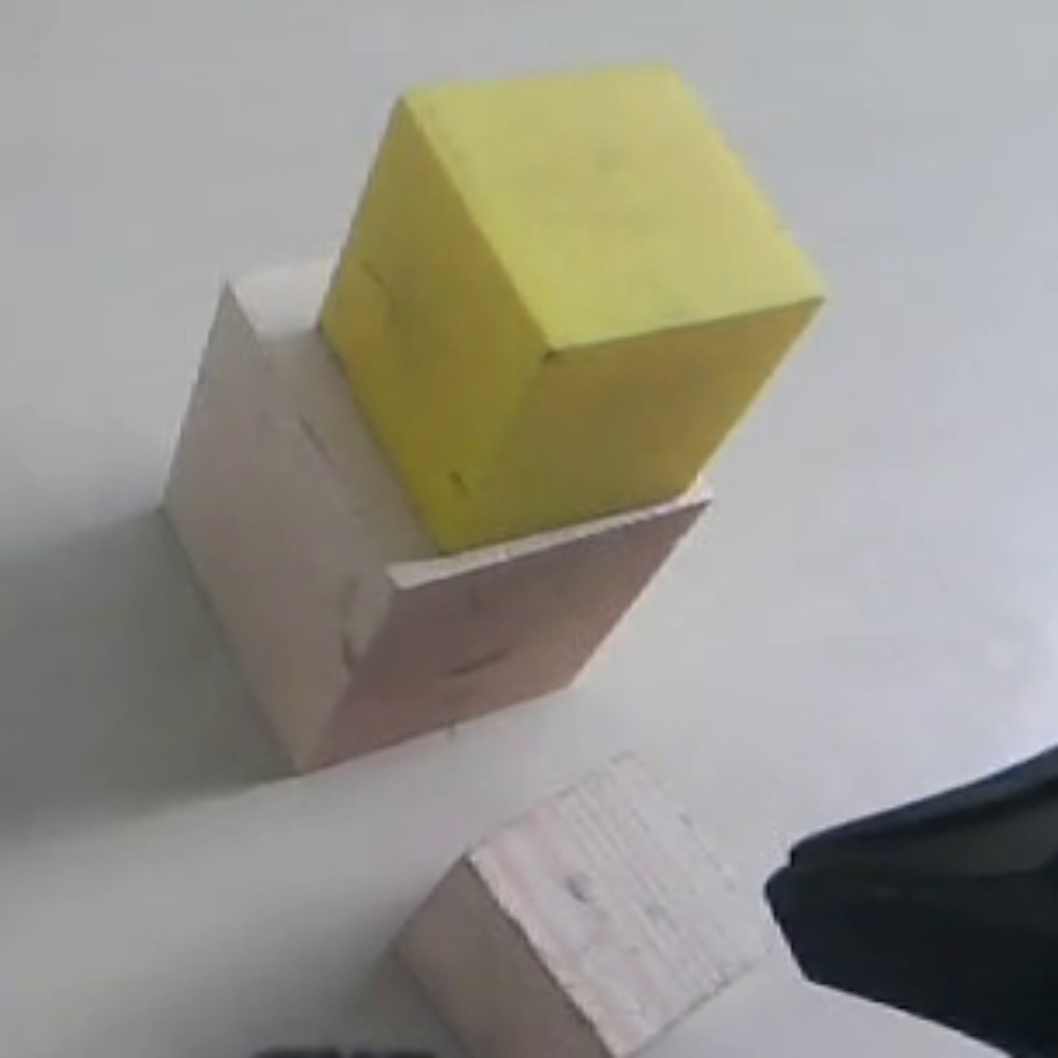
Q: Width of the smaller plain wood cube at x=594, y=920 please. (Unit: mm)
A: 66 millimeters
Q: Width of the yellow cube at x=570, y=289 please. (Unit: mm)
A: 84 millimeters
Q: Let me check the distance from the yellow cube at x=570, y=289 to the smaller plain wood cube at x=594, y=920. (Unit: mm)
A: 123 millimeters
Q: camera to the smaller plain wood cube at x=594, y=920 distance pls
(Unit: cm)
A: 33.7 centimeters
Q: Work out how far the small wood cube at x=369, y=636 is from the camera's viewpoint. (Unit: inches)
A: 13.5 inches
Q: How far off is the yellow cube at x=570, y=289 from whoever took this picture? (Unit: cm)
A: 28.8 centimeters
